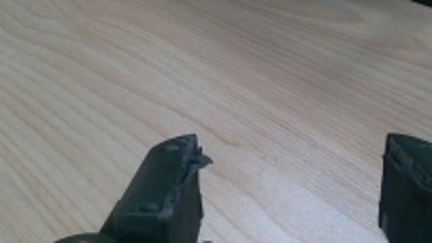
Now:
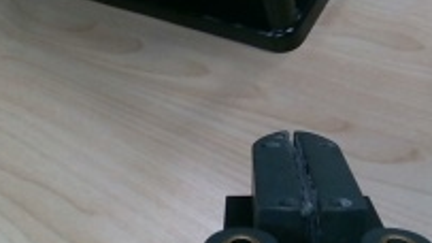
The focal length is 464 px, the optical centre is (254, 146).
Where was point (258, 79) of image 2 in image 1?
[418, 33]
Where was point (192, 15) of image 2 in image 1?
out of view
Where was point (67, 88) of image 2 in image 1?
[202, 20]
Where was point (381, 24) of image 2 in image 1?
out of view
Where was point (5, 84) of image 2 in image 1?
[134, 9]
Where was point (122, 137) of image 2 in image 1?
[266, 73]
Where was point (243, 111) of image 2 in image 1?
[403, 62]
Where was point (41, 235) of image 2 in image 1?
hidden
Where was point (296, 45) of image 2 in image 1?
out of view
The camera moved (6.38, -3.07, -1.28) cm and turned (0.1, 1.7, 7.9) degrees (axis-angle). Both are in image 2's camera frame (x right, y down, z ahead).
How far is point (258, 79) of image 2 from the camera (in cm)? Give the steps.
Match in image 1: (418, 33)
Lens distortion: small
Corrected for the turn = (418, 33) rotated by (-0.1, -1.7, -7.9) degrees = (386, 15)
Disparity in x = 386 - 258 = 128 px
Pixels from centre = 386 - 254 = 132 px
Depth = (focal length * move right - pixels from centre * move ahead) / disparity = (464 * 6.38 - 132 * (-1.28)) / 128 = (2960.32 - (-168.96)) / 128 = 3129.28 / 128 = 24.4 cm
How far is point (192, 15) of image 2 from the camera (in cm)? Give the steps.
Match in image 1: out of view, so can't triangulate
Depth by eye: about 26.4 cm
